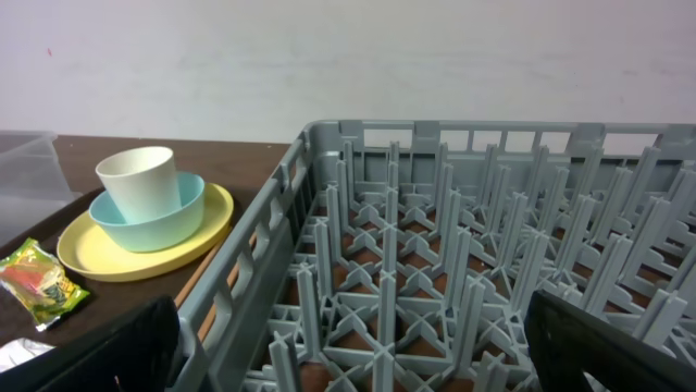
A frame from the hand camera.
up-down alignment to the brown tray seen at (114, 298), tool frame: down: 0.155m
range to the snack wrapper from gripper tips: 0.405m
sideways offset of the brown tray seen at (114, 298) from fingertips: left: 0.218m
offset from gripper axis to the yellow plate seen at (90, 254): left: 0.277m, down: 0.145m
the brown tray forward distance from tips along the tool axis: 0.185m
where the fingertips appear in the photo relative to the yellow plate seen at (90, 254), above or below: below
